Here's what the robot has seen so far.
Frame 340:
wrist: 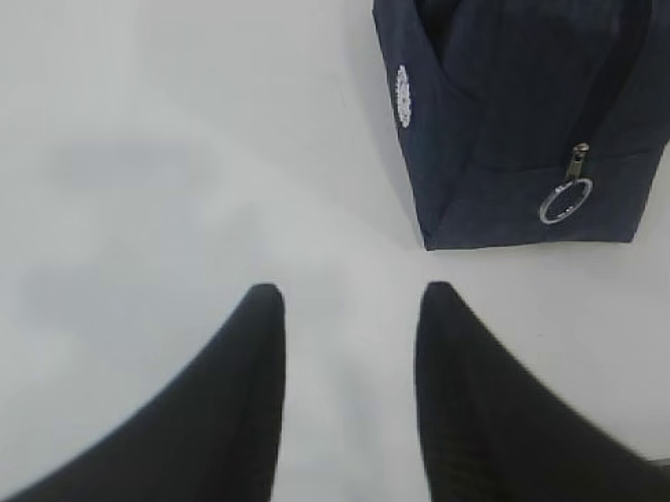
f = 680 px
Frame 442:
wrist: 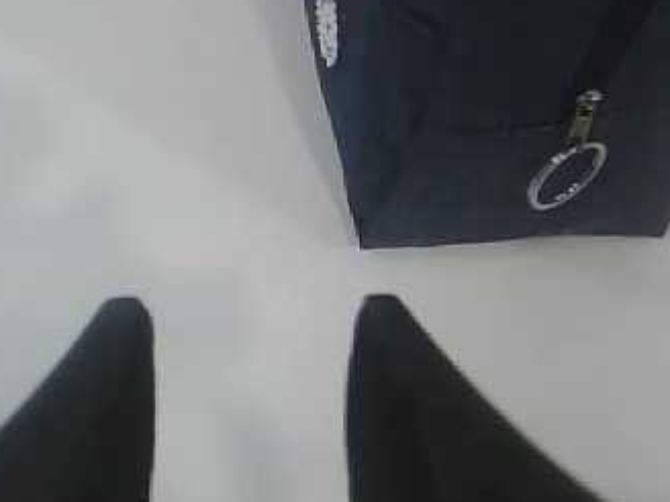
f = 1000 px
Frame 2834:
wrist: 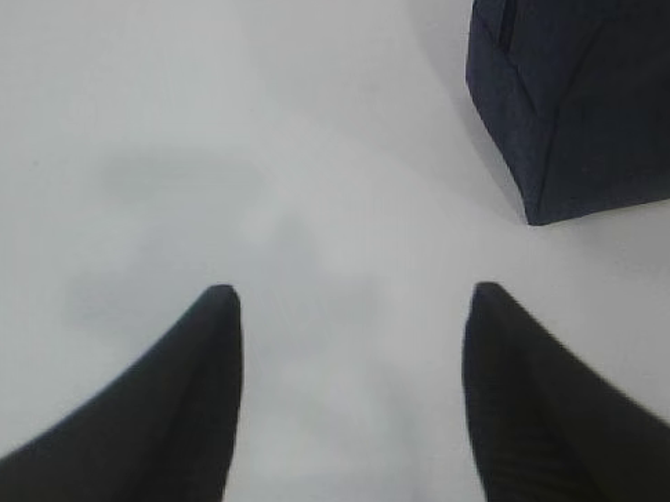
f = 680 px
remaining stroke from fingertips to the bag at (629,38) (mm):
129
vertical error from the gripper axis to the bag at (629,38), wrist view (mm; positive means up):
+26
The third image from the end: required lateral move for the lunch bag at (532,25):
right
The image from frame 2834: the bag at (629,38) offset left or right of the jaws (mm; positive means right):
+95
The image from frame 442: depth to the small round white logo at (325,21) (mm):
378
